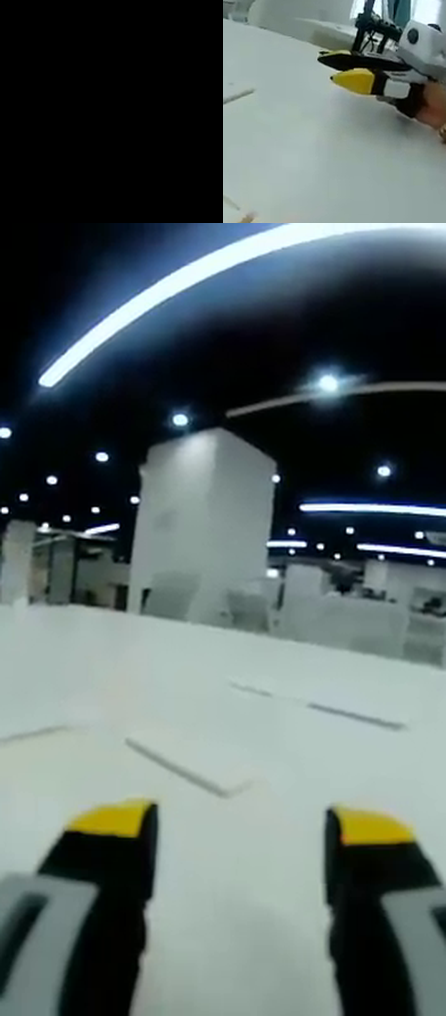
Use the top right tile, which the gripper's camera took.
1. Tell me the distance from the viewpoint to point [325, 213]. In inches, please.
approximately 5.9in
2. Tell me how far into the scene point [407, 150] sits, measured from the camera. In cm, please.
approximately 29.5cm
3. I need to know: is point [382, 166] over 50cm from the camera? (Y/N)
N
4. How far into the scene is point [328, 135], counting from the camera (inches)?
approximately 9.9in
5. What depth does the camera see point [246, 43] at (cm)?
approximately 52.9cm
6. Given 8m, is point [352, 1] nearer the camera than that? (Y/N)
Y
